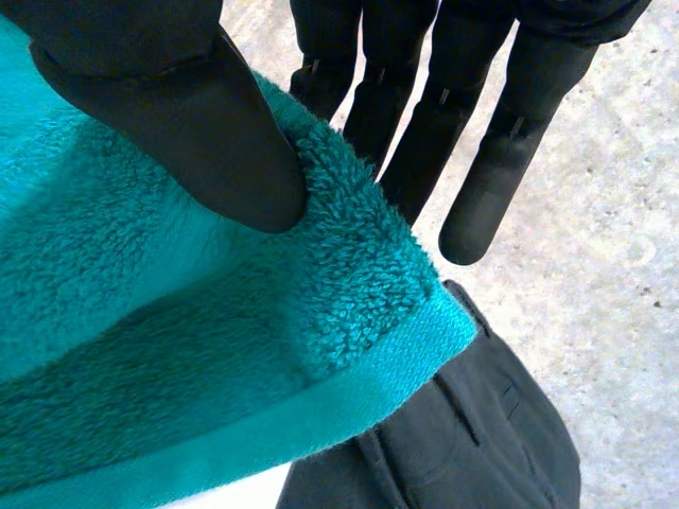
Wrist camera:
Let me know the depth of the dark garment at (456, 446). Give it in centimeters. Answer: 18.9 centimeters from the camera.
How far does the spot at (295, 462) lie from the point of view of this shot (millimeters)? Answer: Roughly 212 millimeters from the viewpoint.
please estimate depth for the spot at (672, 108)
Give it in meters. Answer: Roughly 0.461 meters.
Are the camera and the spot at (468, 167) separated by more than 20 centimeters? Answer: yep
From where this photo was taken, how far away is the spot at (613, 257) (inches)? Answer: It's 20.4 inches away.
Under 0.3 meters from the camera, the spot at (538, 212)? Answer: nope
